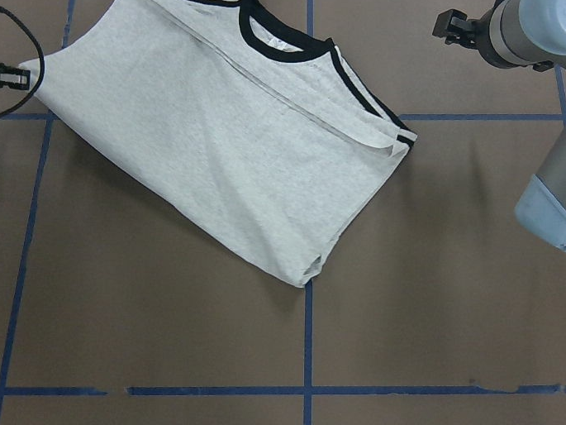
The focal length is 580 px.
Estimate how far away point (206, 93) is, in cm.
89.7
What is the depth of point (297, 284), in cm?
79.1
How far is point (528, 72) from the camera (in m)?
0.93
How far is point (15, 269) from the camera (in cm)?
81.3
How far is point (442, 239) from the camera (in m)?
0.83
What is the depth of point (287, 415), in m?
0.74
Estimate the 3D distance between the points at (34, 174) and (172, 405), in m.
0.40
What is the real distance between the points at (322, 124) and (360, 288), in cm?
25.4
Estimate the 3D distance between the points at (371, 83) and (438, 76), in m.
0.11
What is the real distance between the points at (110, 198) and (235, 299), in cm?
24.4
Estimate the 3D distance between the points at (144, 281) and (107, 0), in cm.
48.7
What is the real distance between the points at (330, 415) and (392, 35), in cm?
59.0
